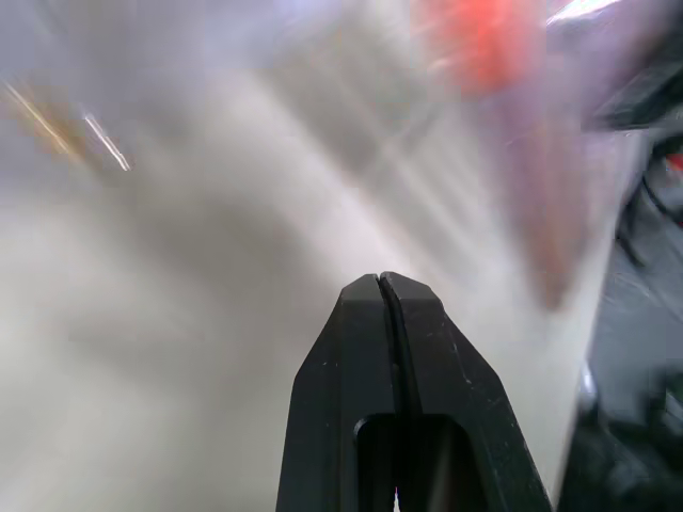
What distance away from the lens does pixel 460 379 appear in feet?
0.206

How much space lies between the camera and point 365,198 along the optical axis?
0.221 metres

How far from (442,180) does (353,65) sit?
0.090m

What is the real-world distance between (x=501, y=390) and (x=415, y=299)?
2.2cm

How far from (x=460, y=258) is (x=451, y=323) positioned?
0.169 metres

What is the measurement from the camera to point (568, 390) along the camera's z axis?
0.232 metres

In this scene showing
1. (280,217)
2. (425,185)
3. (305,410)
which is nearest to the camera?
(305,410)

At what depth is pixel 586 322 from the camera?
26.1 centimetres

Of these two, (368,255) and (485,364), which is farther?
(368,255)

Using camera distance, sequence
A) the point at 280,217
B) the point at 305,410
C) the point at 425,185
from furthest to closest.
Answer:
the point at 425,185, the point at 280,217, the point at 305,410

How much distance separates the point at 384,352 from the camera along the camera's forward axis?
2.59 inches

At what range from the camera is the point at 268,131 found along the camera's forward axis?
0.689 feet

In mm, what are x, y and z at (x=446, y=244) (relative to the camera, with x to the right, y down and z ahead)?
(58, -5, 234)

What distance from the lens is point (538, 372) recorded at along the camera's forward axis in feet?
0.743

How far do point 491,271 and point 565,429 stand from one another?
0.091 metres

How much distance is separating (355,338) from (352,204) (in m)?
0.153

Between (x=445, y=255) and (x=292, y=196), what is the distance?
0.090 m

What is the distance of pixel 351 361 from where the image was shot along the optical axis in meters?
0.064

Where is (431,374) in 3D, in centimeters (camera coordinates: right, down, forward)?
(1.3, 1.8, 6.3)

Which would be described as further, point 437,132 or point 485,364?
point 437,132

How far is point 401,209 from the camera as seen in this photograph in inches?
9.05

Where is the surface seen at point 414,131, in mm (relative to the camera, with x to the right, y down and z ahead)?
(46, -76, 262)

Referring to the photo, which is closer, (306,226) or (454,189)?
(306,226)
